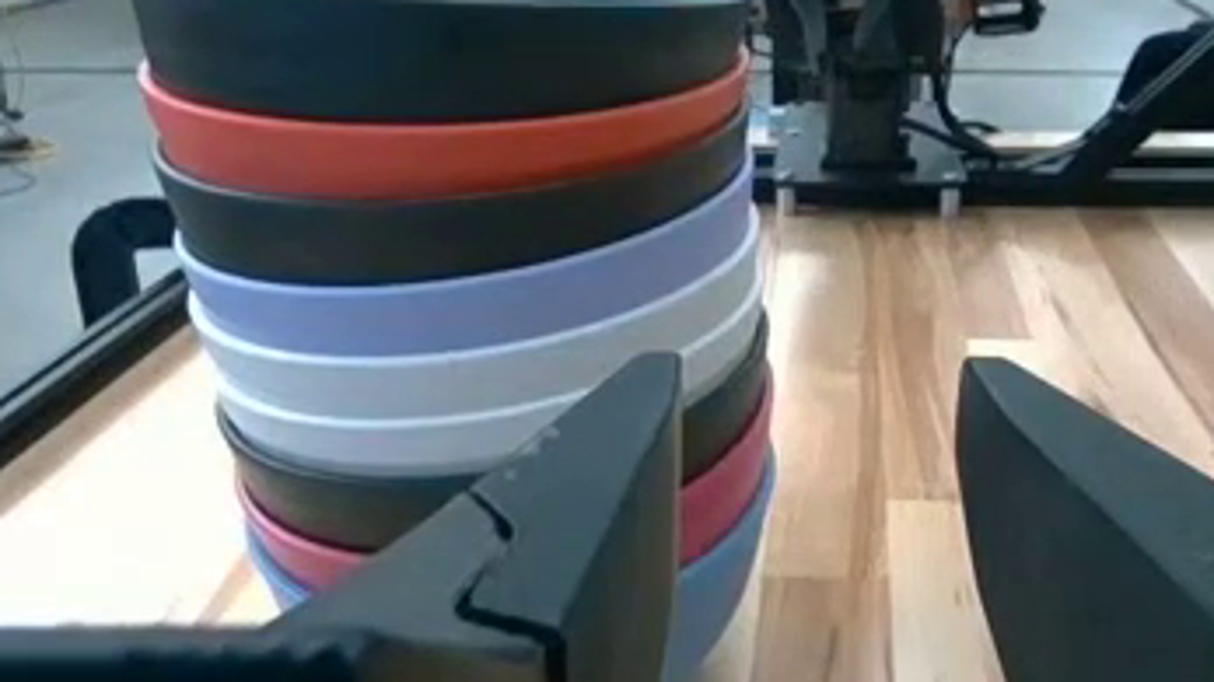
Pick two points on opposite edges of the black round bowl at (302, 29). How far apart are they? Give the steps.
True size ≈ 12.8 cm
Edge pixels: (141, 31), (743, 31)
Size in the image = 743 − 141 = 602 px
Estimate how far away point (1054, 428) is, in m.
0.088
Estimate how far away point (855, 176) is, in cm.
75.5
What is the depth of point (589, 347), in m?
0.249
